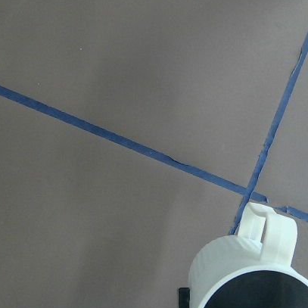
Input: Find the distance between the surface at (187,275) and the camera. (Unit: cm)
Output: 43 cm
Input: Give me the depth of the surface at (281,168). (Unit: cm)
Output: 45 cm
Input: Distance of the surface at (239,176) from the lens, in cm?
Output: 44 cm
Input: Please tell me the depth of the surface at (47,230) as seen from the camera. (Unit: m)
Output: 0.41 m
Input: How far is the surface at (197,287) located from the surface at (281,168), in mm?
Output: 291 mm
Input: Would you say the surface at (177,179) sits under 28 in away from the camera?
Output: yes
